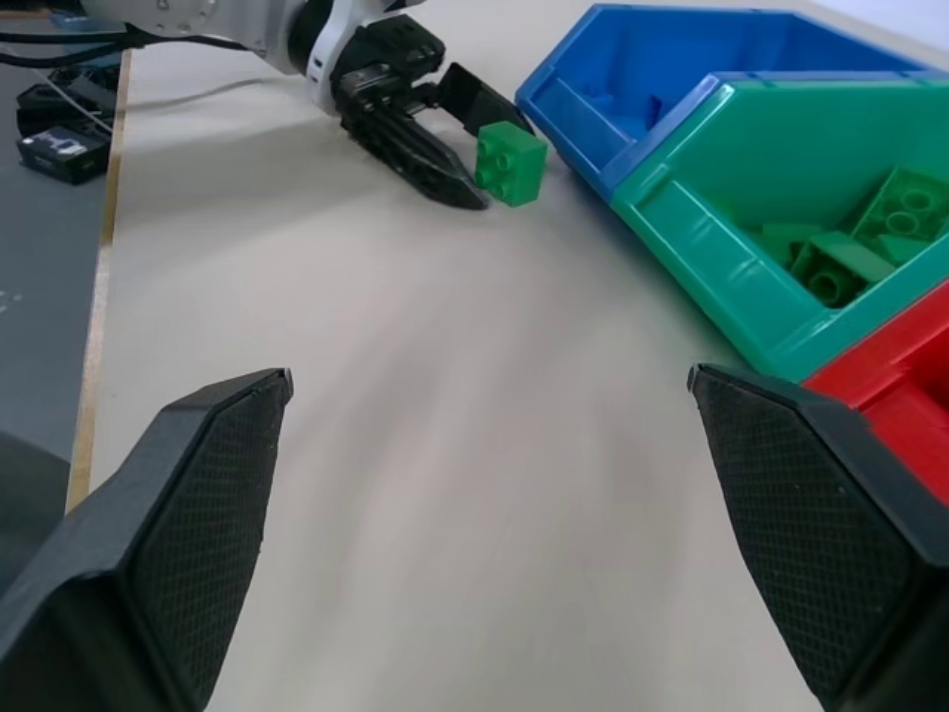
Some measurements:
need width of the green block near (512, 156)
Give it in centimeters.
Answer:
3.4cm
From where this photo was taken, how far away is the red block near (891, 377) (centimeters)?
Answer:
16.1cm
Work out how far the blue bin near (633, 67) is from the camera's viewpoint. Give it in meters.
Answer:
0.335m
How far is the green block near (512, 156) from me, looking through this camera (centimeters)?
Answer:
28.2cm
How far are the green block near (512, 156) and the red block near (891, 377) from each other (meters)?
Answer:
0.185m
